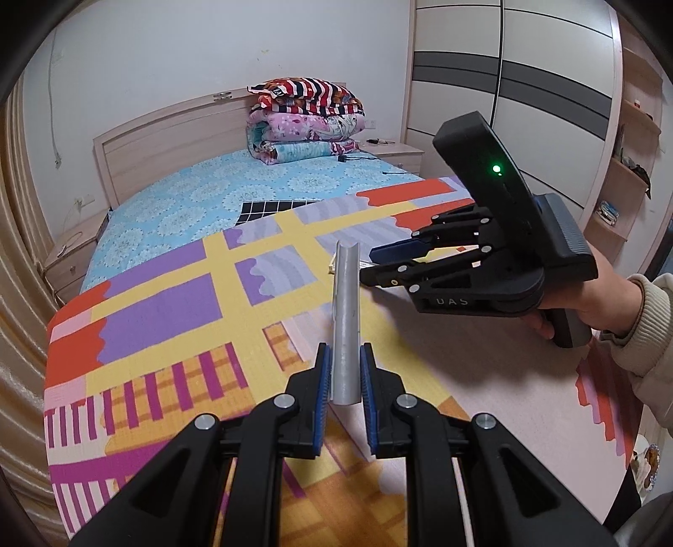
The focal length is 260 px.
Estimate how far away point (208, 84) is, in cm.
105.3
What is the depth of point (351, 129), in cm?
134.1
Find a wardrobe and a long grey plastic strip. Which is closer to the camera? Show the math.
Wardrobe: at (505, 105), depth ~ 117.0 cm
Long grey plastic strip: at (347, 316), depth ~ 13.4 cm
Comparison: 13.4 < 117.0
Closer to the camera: long grey plastic strip
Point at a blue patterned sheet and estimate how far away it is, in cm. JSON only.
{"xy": [202, 198], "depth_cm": 96.4}
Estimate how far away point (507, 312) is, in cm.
12.3
